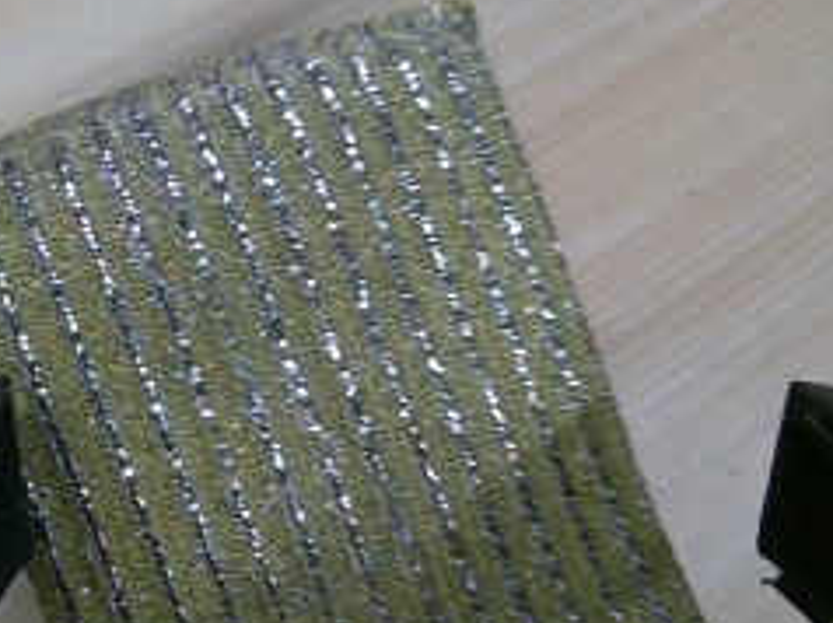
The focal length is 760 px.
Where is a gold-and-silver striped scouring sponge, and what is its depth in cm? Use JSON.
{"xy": [365, 596], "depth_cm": 11.2}
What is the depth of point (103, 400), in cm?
11.1
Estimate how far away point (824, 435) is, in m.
0.078
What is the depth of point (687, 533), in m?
0.125
